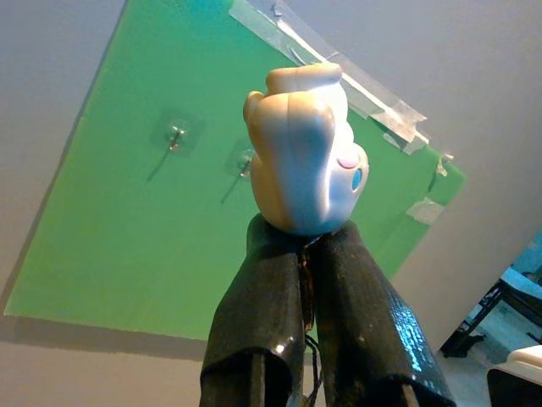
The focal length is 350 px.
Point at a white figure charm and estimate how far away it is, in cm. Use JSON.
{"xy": [309, 169], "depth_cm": 6.9}
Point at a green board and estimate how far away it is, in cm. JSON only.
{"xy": [136, 249], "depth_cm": 43.5}
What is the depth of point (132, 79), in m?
0.335
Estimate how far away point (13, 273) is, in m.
0.405
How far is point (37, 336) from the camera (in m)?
0.470
